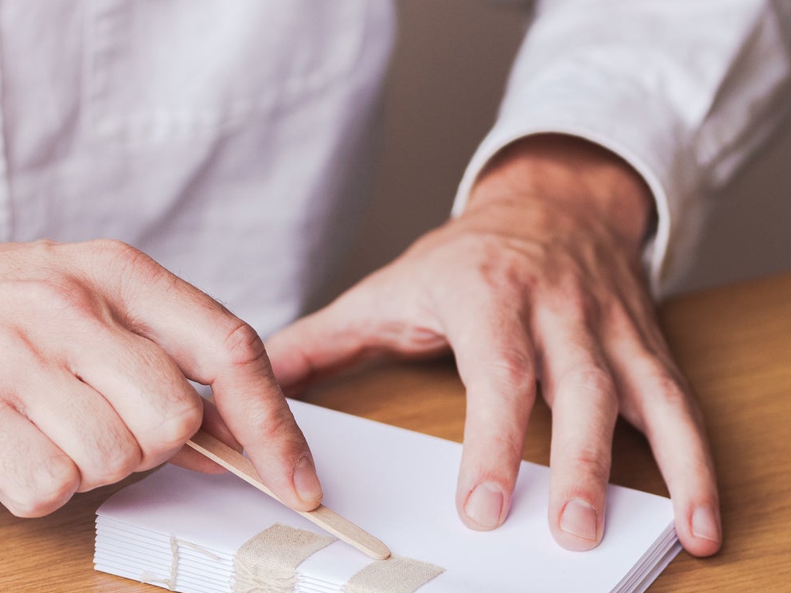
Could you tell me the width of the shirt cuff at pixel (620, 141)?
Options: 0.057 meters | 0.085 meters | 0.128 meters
0.085 meters

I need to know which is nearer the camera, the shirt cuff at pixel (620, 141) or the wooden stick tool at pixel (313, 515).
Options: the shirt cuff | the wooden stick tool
the wooden stick tool

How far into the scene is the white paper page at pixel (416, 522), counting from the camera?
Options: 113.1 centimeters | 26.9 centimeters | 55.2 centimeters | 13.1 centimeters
55.2 centimeters

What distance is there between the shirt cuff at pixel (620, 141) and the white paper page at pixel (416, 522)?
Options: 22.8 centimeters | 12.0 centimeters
22.8 centimeters

